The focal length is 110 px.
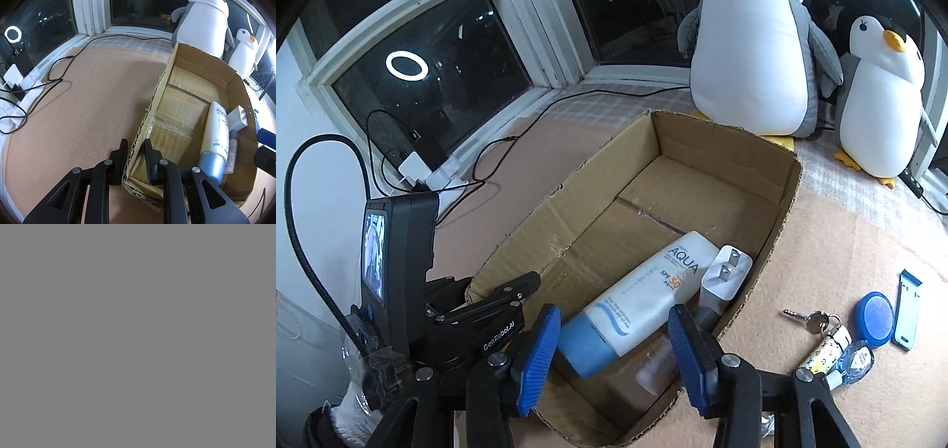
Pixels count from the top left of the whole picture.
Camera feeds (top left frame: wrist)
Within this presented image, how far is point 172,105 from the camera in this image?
162 mm

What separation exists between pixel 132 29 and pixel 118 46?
15.5cm

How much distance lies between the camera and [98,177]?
0.199 ft

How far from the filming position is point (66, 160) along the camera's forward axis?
0.12m

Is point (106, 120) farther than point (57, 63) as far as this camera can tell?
No

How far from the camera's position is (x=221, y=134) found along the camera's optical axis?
106 millimetres

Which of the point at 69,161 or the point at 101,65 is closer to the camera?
the point at 69,161

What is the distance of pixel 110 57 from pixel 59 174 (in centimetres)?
26.9

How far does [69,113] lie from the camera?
153 mm

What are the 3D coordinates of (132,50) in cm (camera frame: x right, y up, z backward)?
(-1.2, 17.6, -25.4)

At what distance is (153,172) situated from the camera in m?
0.07

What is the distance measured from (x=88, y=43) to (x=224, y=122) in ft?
1.43

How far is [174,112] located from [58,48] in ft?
1.40

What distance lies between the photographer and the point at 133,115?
15.6cm

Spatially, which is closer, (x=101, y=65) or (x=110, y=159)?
(x=110, y=159)

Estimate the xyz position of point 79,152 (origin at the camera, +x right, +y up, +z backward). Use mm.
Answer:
(-79, -52, -125)

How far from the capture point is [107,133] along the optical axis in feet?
0.46
